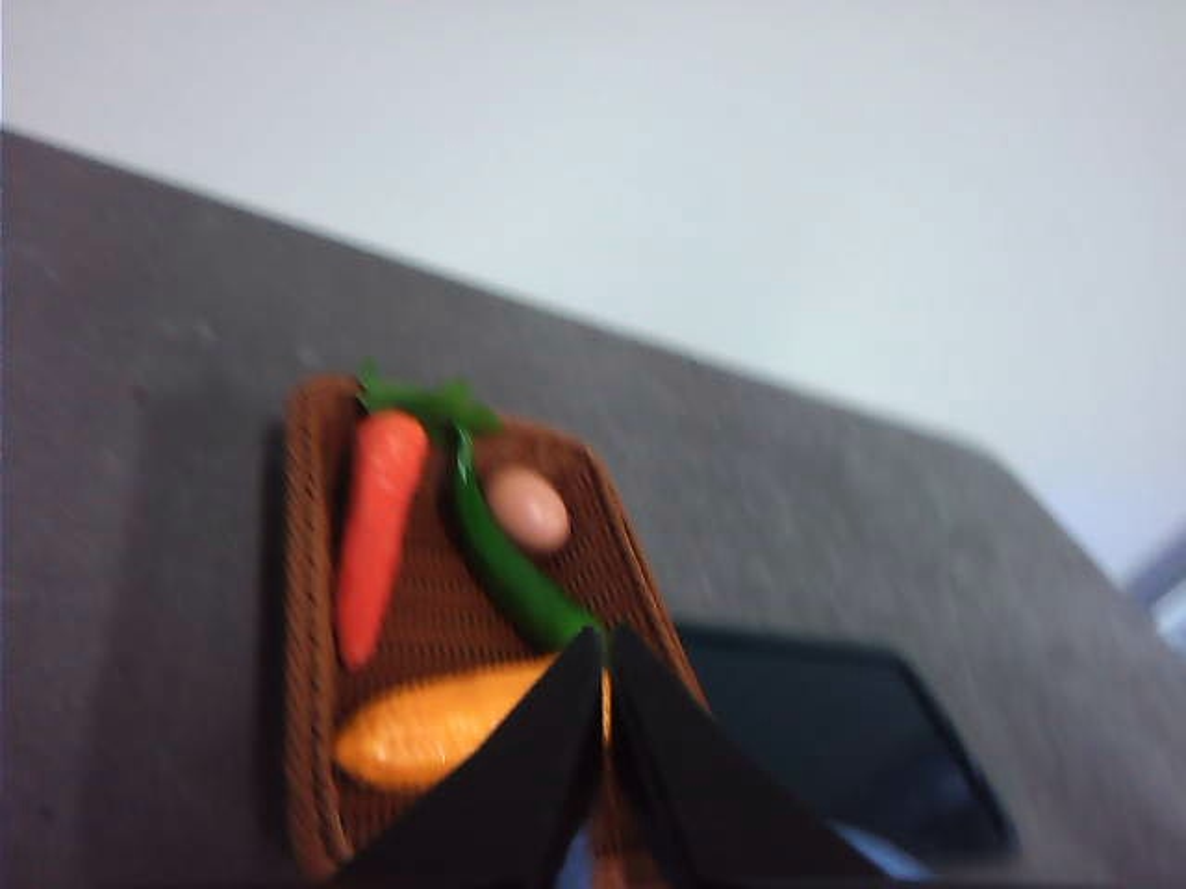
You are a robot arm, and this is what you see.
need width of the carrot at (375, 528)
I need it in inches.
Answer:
About 1.1 inches across.
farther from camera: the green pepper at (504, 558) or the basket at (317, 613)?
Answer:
The green pepper is more distant.
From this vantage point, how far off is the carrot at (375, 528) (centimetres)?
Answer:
The camera is 41.9 centimetres from the carrot at (375, 528).
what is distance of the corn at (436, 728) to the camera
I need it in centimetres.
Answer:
33.8 centimetres from the camera.
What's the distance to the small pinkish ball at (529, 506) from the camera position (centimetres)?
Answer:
It's roughly 49.7 centimetres from the lens.
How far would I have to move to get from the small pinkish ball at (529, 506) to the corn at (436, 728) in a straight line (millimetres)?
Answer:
I get 178 millimetres.
